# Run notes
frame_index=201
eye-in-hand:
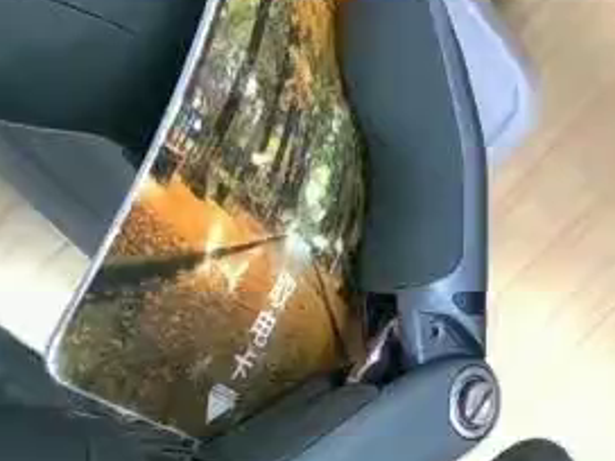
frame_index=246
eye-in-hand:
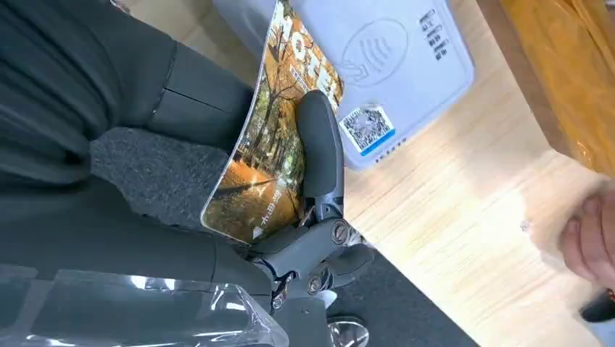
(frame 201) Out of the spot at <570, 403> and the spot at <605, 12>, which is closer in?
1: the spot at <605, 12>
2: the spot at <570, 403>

1

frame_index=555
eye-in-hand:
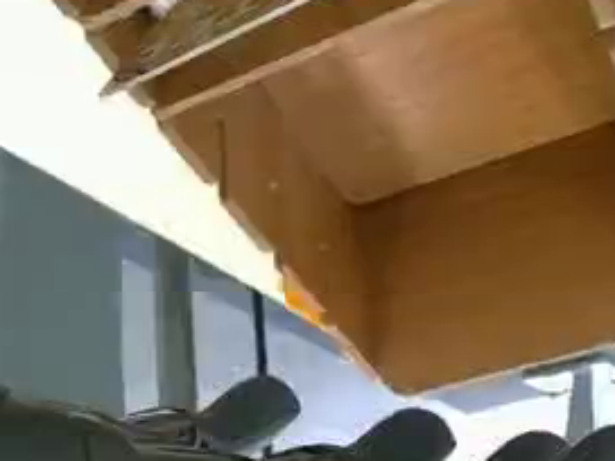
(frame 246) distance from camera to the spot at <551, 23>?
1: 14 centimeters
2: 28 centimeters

1

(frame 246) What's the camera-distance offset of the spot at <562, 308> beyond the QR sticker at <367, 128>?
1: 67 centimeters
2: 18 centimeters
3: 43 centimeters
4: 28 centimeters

2

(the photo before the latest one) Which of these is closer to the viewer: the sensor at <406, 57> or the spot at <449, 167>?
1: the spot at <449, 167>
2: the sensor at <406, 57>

2

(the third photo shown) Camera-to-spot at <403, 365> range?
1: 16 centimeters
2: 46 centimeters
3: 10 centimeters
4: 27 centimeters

4

